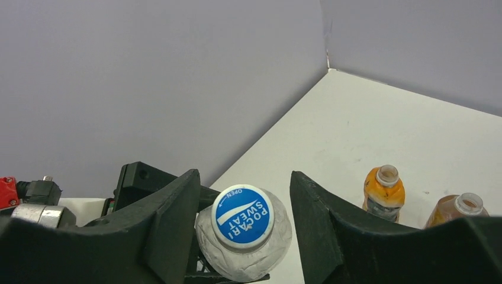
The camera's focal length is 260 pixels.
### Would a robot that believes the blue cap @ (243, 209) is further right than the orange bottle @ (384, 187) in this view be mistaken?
yes

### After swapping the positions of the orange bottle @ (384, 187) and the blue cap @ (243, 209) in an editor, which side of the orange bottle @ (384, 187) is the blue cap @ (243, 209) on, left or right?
right

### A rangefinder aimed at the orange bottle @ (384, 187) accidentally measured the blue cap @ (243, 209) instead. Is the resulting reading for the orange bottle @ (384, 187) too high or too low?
too low

